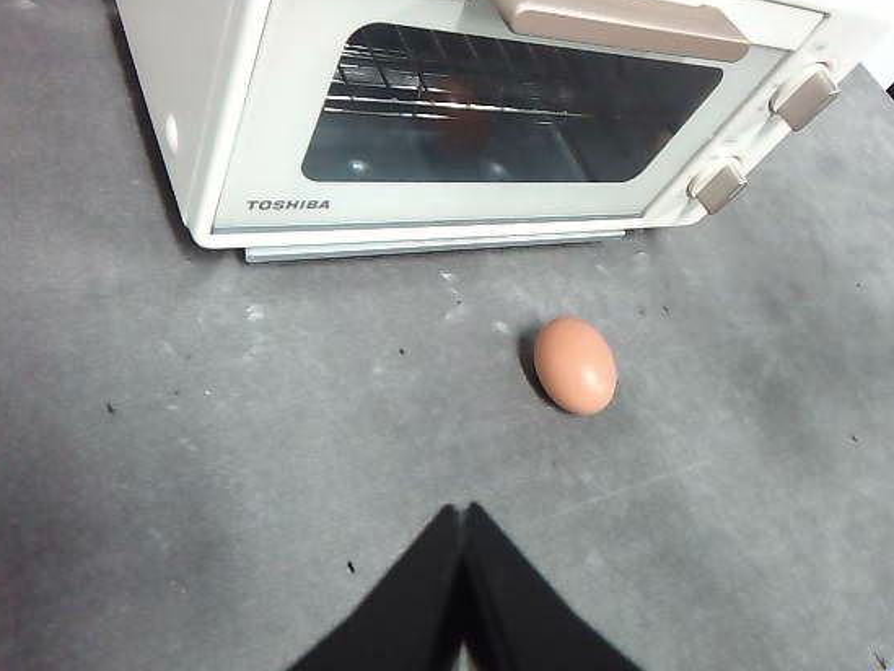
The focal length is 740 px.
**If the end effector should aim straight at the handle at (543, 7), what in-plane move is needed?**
Right: 28 millimetres and up: 92 millimetres

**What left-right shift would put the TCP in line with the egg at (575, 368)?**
Right: 62 millimetres

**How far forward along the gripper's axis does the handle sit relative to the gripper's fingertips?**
188 millimetres

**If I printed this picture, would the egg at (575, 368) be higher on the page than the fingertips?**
Yes

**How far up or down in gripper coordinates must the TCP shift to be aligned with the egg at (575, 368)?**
Down: 87 millimetres

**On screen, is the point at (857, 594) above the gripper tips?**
No

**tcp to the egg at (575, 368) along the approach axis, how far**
281 millimetres

